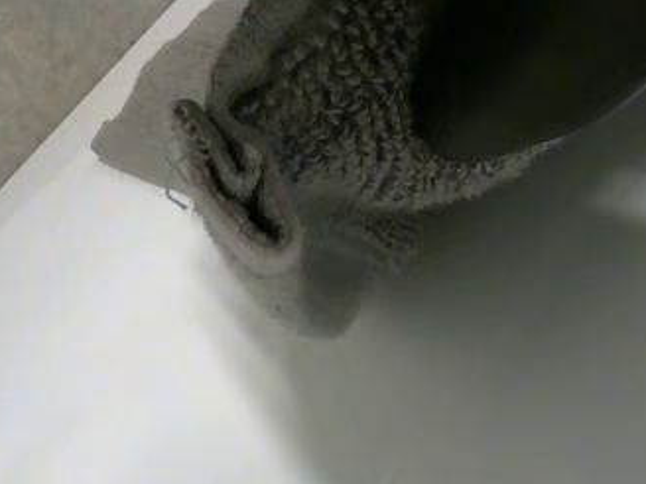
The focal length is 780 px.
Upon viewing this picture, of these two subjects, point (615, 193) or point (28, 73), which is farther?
point (28, 73)

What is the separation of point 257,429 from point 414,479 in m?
0.053

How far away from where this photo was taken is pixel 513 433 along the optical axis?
0.139m

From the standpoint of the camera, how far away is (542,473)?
0.130m

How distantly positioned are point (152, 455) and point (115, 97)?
0.384m

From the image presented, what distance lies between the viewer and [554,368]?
14.0cm

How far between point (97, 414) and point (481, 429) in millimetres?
147

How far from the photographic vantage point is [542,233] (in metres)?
0.162

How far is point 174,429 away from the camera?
0.214 meters

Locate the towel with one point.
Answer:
(361, 87)

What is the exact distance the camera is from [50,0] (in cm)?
60.2

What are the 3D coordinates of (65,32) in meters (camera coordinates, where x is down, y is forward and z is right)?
(-0.167, 0.614, -0.204)

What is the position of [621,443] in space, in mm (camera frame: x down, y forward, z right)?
(32, 123, 48)

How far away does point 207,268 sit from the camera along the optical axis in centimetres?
26.2

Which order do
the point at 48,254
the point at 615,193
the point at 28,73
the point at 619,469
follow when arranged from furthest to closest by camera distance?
the point at 28,73 → the point at 48,254 → the point at 615,193 → the point at 619,469

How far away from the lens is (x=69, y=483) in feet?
0.771

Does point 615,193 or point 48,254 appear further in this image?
point 48,254
